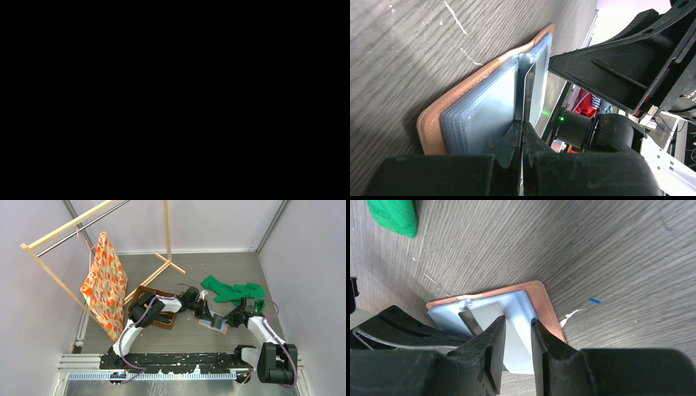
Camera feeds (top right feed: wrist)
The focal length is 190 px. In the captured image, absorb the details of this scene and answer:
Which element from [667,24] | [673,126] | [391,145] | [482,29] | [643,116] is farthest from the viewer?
[673,126]

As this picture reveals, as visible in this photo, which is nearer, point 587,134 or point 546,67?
point 546,67

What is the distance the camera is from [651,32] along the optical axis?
144 millimetres

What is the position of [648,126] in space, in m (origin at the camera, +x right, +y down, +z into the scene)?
(0.546, 0.127, 0.804)

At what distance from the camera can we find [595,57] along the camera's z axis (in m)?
0.157

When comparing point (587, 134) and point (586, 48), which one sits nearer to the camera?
point (586, 48)

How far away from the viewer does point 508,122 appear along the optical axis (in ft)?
0.422

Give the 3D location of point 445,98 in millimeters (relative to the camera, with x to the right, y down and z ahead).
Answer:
(-33, 0, 79)

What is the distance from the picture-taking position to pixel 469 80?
9.0cm

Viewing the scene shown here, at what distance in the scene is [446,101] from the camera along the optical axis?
79 mm

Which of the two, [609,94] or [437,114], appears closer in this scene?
[437,114]

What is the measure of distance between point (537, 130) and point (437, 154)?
0.690 feet

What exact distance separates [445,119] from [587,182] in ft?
0.200

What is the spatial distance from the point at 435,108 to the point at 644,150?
0.346 m

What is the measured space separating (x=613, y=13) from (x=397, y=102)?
1.672ft

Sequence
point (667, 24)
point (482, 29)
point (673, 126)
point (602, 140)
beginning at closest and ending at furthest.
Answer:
point (482, 29), point (667, 24), point (602, 140), point (673, 126)

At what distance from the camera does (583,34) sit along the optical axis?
0.396 m

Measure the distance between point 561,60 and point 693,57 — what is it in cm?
9.9

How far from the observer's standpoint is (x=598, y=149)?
12.19 inches

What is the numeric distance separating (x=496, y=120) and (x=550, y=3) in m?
0.114

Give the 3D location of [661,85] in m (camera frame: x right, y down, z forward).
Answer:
(0.116, -0.011, 0.154)

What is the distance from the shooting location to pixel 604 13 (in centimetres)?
46.0

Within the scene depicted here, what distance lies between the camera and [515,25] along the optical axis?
118 millimetres
